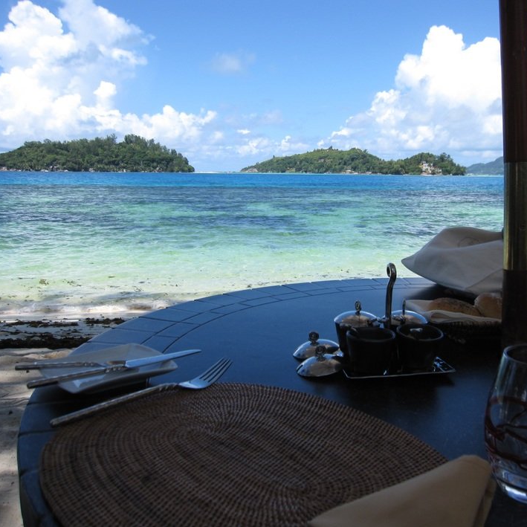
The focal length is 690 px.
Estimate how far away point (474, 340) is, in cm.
90.1
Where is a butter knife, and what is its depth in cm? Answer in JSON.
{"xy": [105, 367], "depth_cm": 73.3}
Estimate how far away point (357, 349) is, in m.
0.743
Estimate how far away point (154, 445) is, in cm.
61.3
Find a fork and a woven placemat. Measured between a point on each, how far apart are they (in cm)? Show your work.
Fork: at (155, 389), depth: about 71.0 cm
Woven placemat: at (221, 461), depth: about 59.2 cm
Offset across the image: about 9.2 cm
Depth offset = 71.0 - 59.2 = 11.8 cm
Total distance = sqrt(offset across the image^2 + depth offset^2) = sqrt(9.2^2 + 11.8^2) = 15.0 cm
